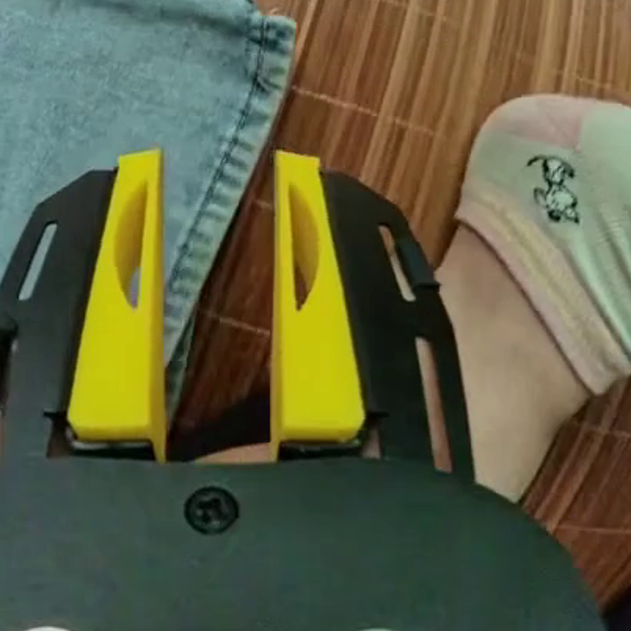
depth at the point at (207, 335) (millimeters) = 195
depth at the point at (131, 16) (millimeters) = 149
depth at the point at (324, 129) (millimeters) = 174
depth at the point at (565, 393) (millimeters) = 134
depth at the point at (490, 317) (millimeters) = 150
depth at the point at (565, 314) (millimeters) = 130
